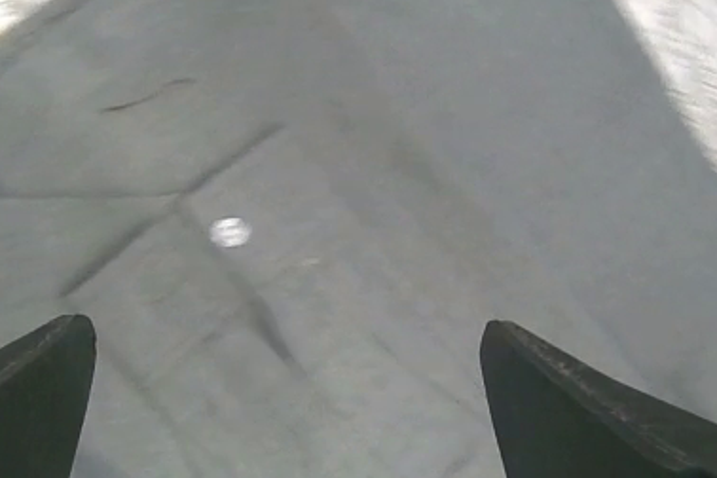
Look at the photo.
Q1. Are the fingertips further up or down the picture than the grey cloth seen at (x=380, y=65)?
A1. down

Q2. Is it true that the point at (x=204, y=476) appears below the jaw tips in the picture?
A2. yes

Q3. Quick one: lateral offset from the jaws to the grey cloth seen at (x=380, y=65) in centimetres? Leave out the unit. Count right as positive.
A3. 3.8

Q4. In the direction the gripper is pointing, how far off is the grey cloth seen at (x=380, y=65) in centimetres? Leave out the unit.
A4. 18.3

